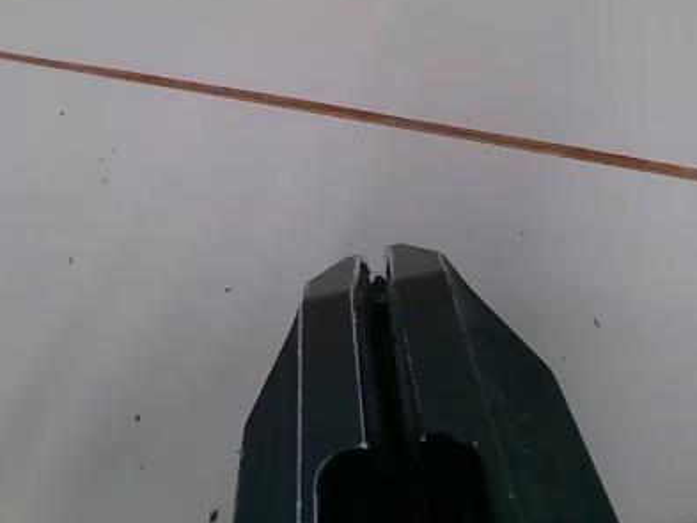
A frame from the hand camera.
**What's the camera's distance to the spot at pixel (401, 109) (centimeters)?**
roughly 15 centimeters

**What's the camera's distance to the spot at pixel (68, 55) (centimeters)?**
roughly 19 centimeters

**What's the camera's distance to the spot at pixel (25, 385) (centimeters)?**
roughly 13 centimeters

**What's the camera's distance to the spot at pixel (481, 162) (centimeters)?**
roughly 14 centimeters

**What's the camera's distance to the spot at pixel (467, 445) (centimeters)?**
roughly 6 centimeters

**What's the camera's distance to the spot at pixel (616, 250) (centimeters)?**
roughly 13 centimeters

